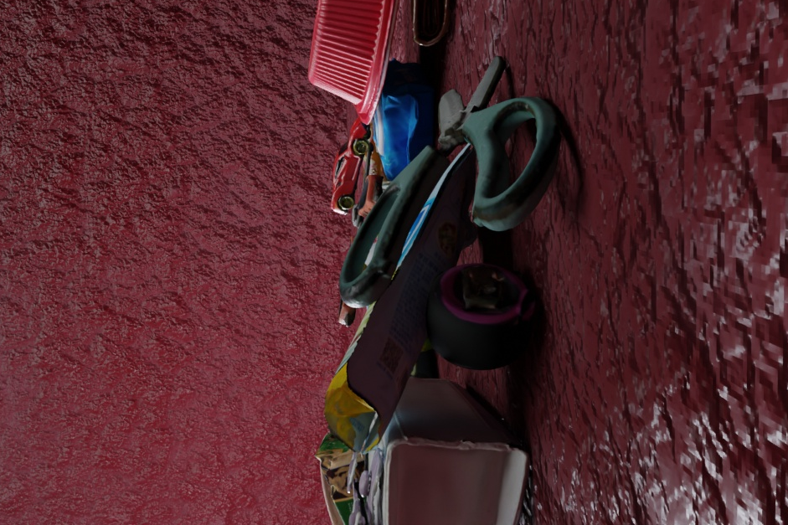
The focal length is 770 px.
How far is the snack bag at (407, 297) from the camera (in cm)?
46.4
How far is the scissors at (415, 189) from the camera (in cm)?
40.8
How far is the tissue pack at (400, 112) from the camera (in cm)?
76.0
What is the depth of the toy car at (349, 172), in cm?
78.1
